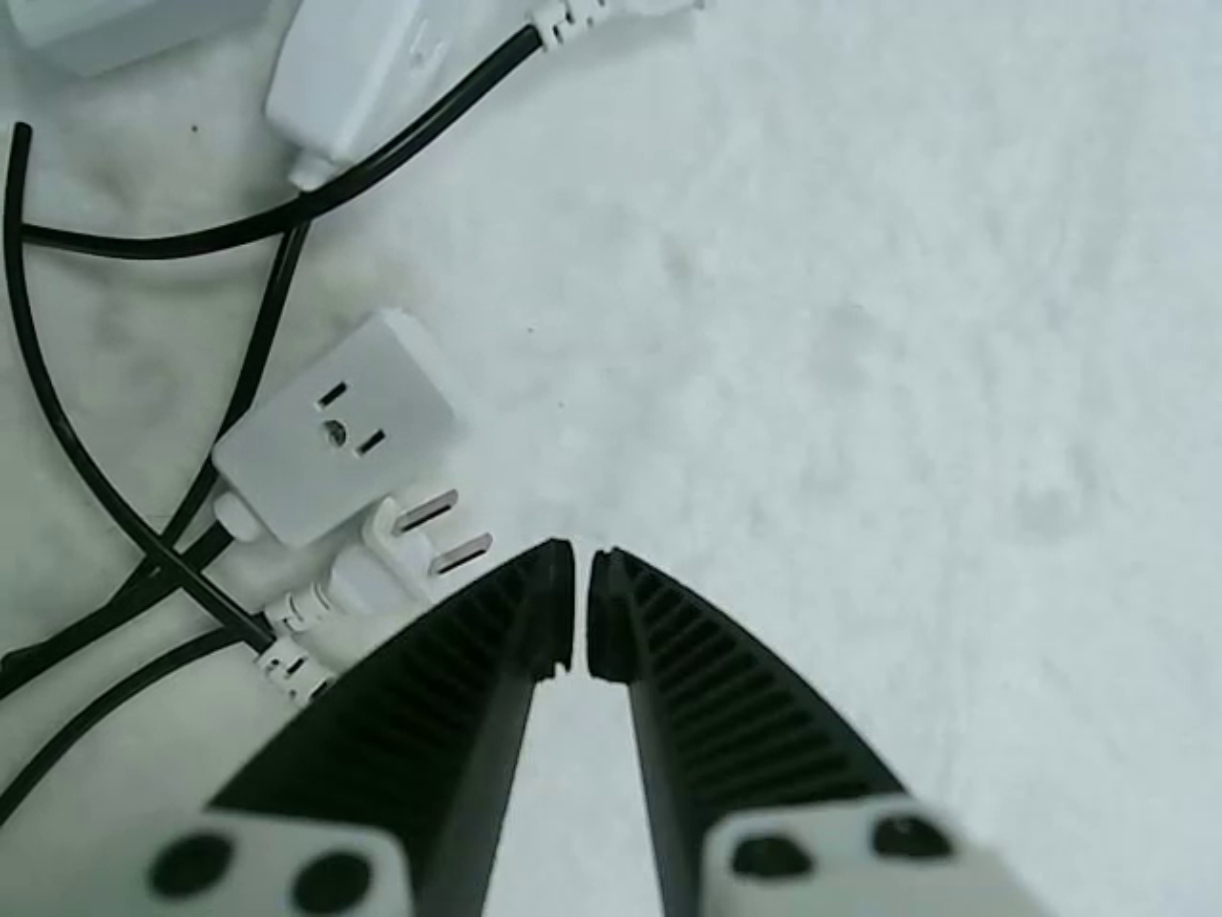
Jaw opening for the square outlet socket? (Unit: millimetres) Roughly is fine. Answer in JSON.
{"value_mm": 30}
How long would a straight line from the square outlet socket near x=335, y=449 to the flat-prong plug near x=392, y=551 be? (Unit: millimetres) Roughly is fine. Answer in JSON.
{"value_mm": 24}
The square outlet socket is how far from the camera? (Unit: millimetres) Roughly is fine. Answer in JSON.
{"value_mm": 173}
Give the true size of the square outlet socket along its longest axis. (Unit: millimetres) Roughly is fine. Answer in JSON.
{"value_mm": 49}
